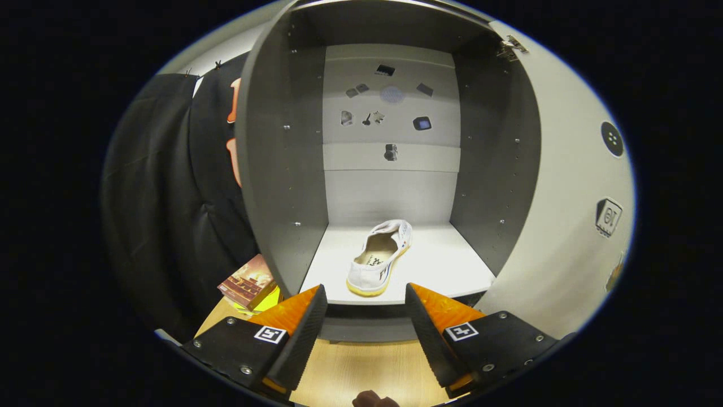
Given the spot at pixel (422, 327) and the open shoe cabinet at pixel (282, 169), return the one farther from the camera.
the open shoe cabinet at pixel (282, 169)
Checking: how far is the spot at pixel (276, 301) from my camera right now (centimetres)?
46.7 cm
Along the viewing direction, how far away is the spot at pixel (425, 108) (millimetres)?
399 mm
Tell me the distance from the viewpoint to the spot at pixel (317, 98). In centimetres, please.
34.3 cm
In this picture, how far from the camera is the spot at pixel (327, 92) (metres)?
0.380 m
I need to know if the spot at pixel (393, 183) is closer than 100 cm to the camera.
yes
